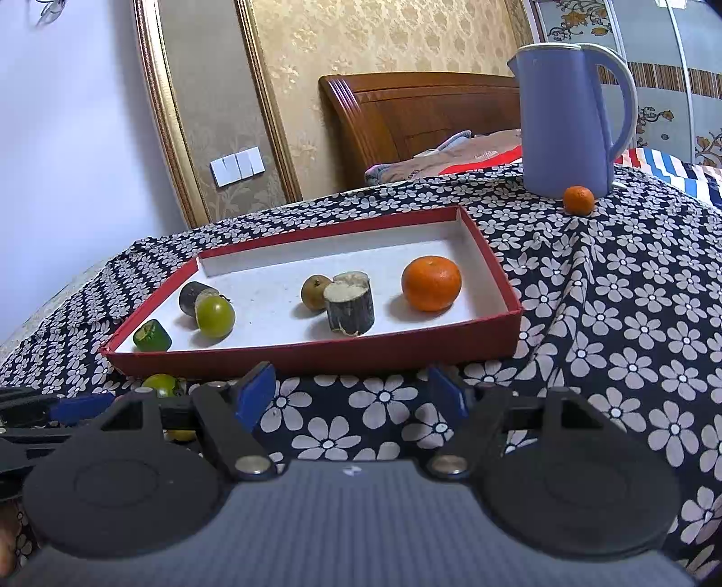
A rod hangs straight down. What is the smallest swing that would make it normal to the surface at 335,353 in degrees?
86
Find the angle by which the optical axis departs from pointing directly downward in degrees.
60
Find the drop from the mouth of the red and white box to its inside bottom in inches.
1.2
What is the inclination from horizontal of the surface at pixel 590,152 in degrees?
82
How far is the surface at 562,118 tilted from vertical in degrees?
7
